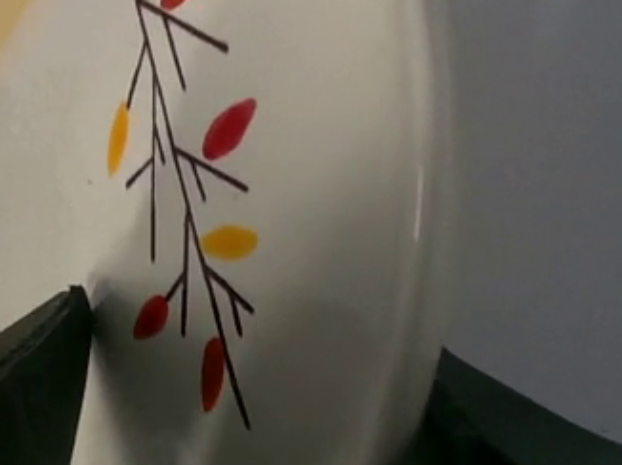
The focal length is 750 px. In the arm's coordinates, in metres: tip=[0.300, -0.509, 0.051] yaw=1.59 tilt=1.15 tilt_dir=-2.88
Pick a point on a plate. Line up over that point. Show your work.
Plate: at (174, 100)
Going straight down, the gripper lands at: (225, 312)
Offset right in the picture: about 0.007 m, ignoring height (the point only appears left of the landing spot because of the viewpoint)
Offset up in the picture: about 0.034 m
Picture right, in the arm's axes = (cos(yaw), sin(yaw)) = (cos(1.59), sin(1.59)) = (-0.019, 1.000)
Picture up, in the arm's axes = (-sin(yaw), cos(yaw)) = (-1.000, -0.019)
Move = offset right * picture right + offset up * picture up = 0.007 * (-0.019, 1.000) + 0.034 * (-1.000, -0.019) = (-0.034, 0.006) m
Target = tip + move = (0.300, -0.509) + (-0.034, 0.006) = (0.266, -0.503) m
Distance to move = sqrt((-0.034)^2 + 0.006^2) = 0.035 m
Lined up already (within 0.02 m)? 0.035 >= 0.02, so no
